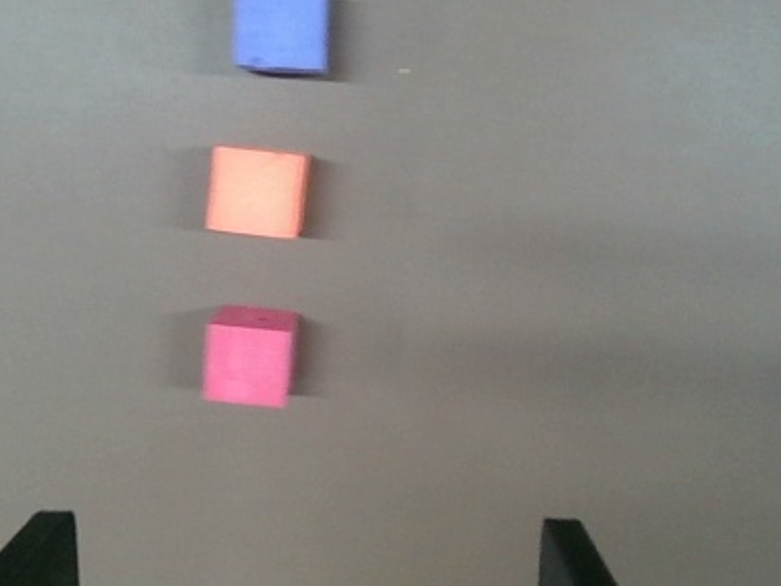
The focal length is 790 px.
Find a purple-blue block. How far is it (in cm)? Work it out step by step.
Location: (282, 15)
Opposite edges: (236, 26), (327, 26)
Span in the image = 327 - 236 = 91 px
Actual span ≈ 6.2 cm
Distance from the camera = focal length × actual span / span in the image = 790 × 6.2 / 91 = 53.8 cm
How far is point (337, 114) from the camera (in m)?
0.601
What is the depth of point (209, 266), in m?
0.622
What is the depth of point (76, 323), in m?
0.629
